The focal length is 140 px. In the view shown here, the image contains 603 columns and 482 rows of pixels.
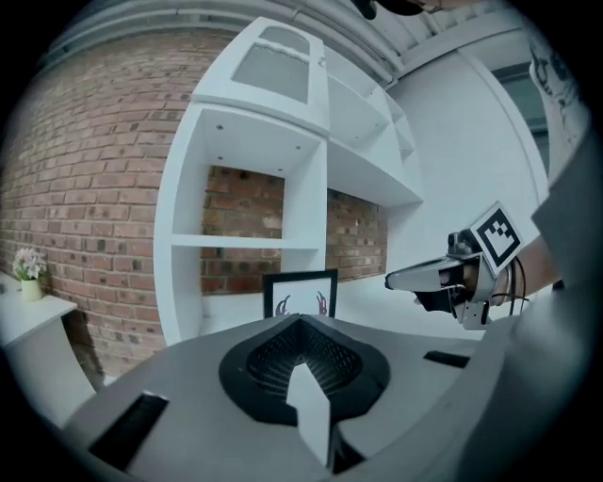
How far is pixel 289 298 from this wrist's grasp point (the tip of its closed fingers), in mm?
129

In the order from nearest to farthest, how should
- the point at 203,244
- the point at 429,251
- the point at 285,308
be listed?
the point at 203,244
the point at 285,308
the point at 429,251

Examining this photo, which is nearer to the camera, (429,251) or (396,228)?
(429,251)

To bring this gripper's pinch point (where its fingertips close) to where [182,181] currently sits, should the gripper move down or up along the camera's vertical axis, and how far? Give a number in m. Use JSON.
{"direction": "up", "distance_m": 0.155}

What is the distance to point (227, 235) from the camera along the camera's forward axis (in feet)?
1.51

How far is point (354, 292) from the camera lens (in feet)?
2.07

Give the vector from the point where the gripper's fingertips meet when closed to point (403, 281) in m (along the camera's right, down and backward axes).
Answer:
(0.125, -0.001, -0.048)

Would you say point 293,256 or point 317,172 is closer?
point 317,172

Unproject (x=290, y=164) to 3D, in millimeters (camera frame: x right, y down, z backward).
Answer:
(-30, -231, -394)

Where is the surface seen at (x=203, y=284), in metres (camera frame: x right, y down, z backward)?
(-0.332, 0.148, -0.426)

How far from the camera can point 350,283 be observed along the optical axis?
62.4 centimetres

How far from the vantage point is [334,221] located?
707mm

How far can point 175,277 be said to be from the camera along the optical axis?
184 mm

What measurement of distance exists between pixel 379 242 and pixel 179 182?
1036mm

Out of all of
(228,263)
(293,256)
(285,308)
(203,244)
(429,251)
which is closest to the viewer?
(203,244)

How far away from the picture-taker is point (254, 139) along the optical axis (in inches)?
11.22

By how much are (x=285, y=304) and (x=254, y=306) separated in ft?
0.92

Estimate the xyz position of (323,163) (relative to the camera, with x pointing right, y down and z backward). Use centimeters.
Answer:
(5.1, -17.7, -29.6)

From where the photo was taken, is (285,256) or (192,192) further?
(285,256)

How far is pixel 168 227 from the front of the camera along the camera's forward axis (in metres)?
0.17

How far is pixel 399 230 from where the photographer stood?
0.77 m

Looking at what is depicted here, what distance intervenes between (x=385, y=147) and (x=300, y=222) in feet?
1.82

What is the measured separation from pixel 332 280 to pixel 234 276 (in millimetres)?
369

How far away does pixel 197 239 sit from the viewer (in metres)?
0.18

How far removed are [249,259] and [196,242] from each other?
0.34 metres

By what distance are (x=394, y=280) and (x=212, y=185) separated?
0.56 meters

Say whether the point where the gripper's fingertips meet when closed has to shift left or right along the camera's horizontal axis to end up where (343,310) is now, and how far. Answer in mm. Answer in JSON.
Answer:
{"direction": "right", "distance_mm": 154}
